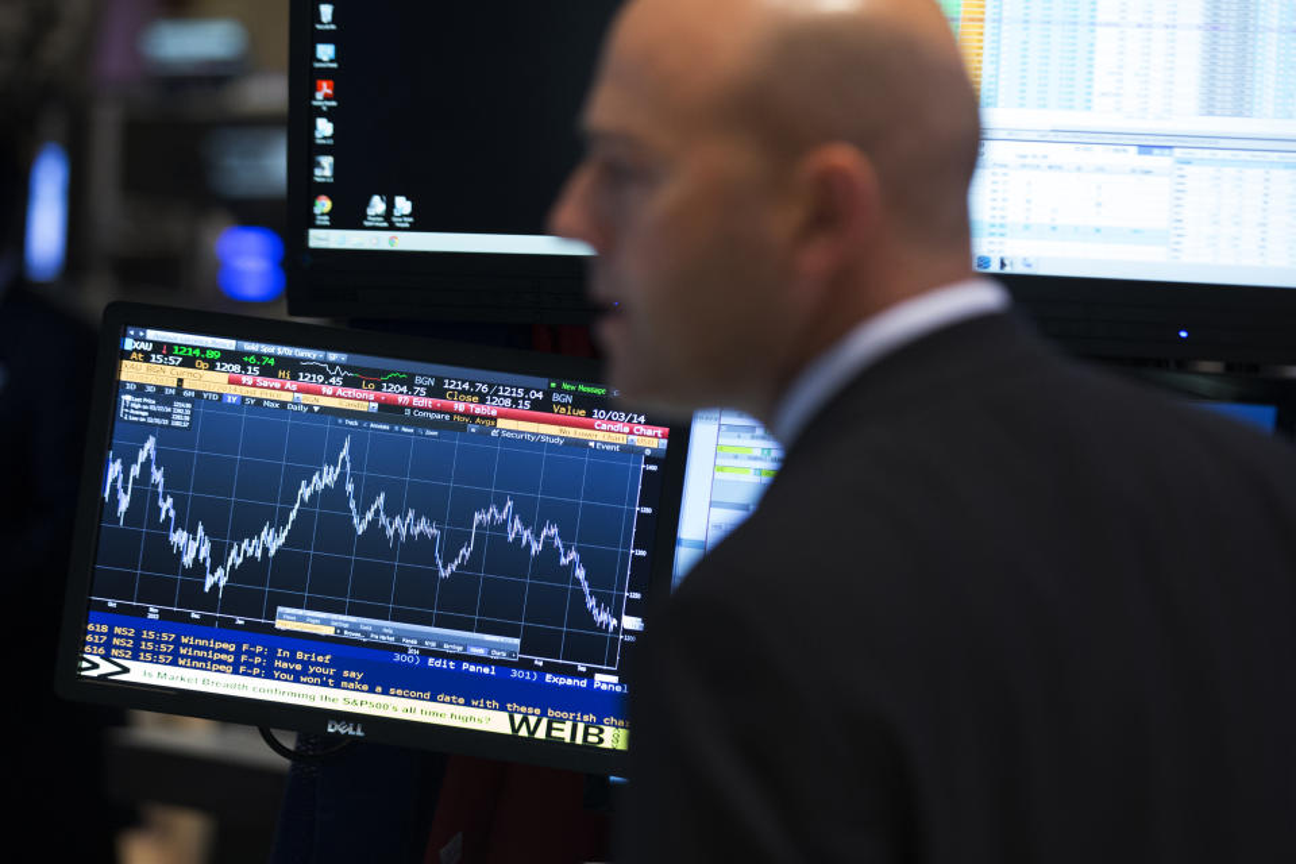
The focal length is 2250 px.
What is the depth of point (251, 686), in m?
1.743
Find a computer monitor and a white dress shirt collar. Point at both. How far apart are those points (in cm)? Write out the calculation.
Computer monitor: pixel (366, 537), depth ≈ 174.2 cm
White dress shirt collar: pixel (880, 346), depth ≈ 122.4 cm
Difference across the image ≈ 36.8 cm
Depth difference = 174.2 - 122.4 = 51.8 cm
Total distance = √(difference across the image² + depth difference²) = √(36.8² + 51.8²) = 63.5 cm
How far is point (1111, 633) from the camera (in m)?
1.158
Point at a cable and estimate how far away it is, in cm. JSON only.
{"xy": [300, 753], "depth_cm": 180.1}
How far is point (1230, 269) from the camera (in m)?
1.715
